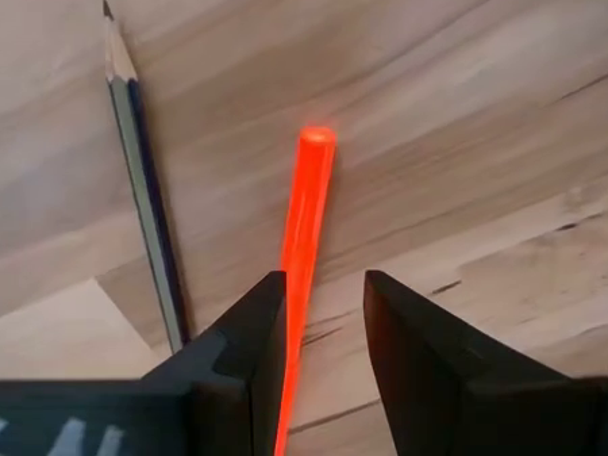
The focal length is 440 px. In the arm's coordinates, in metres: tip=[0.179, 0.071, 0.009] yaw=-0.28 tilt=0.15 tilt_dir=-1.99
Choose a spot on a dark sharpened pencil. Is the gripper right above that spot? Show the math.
Dark sharpened pencil: at (147, 200)
Where the gripper would land: (326, 238)
Offset right in the picture: about -0.050 m
Offset up in the picture: about 0.015 m
Picture right, in the arm's axes = (cos(yaw), sin(yaw)) = (cos(-0.28), sin(-0.28)) = (0.961, -0.276)
Picture up, in the arm's axes = (-sin(yaw), cos(yaw)) = (0.276, 0.961)
Move = offset right * picture right + offset up * picture up = -0.050 * (0.961, -0.276) + 0.015 * (0.276, 0.961) = (-0.044, 0.028) m
Goal = tip + move = (0.179, 0.071) + (-0.044, 0.028) = (0.135, 0.099) m
Length of the move = sqrt((-0.044)^2 + 0.028^2) = 0.052 m
Lined up (within 0.02 m)? 0.052 >= 0.02, so no
